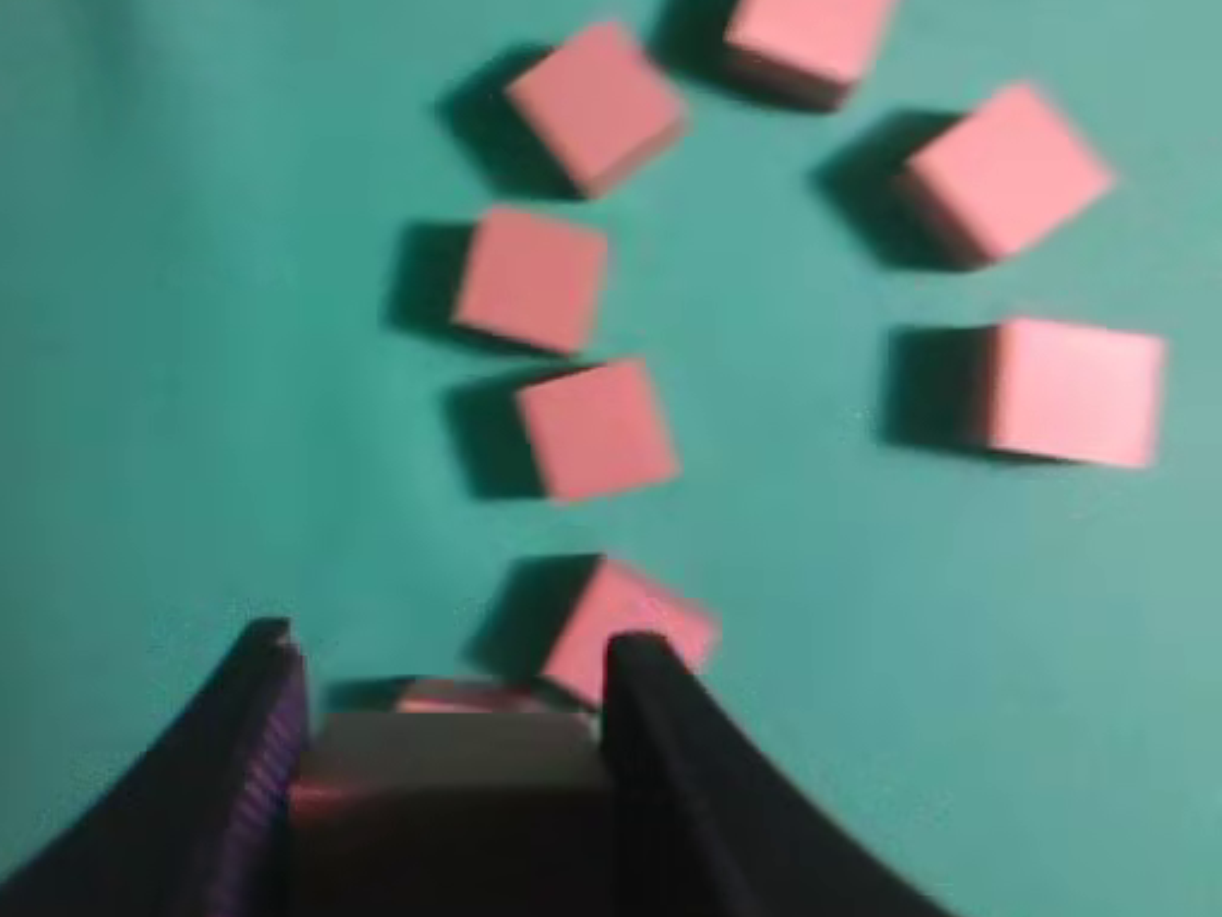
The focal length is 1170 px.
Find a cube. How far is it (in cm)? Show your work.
Location: (452, 836)
Endpoints: (291, 846), (611, 846)
Span in pixels = 611 - 291 = 320 px
Real span ~ 2.7 cm
Depth = focal length * real span / span in pixels = 1170 * 2.7 / 320 = 9.9 cm
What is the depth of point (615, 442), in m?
0.277
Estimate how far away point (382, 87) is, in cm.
32.4
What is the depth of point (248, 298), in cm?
32.6
